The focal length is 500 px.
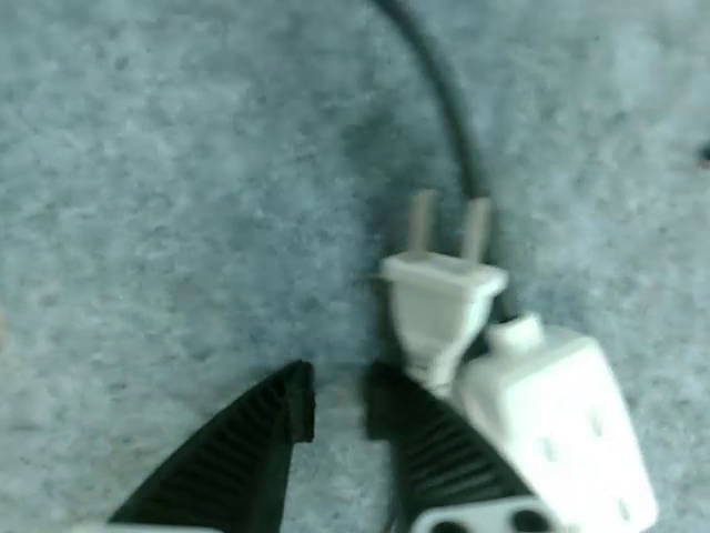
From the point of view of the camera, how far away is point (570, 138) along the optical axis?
0.096 metres

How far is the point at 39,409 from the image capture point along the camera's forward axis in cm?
10.4

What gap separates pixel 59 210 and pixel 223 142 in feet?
0.111

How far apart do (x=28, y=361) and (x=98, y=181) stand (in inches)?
1.57

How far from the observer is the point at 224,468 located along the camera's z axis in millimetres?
86

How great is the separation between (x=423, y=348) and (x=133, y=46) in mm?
79

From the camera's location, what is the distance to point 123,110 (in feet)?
0.300

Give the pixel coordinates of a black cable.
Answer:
(444, 100)

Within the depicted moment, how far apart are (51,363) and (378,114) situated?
0.082m

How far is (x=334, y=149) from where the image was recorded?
0.095 metres

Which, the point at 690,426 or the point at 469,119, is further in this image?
the point at 690,426

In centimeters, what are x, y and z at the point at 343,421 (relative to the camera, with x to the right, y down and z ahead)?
(-0.5, 3.4, 11.0)

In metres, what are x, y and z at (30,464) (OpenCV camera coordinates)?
(-0.073, 0.043, 0.108)

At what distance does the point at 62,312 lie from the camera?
99 millimetres

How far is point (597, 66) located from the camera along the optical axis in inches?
3.64

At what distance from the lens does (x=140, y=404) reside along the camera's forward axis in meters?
0.104

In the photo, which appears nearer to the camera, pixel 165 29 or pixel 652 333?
pixel 165 29
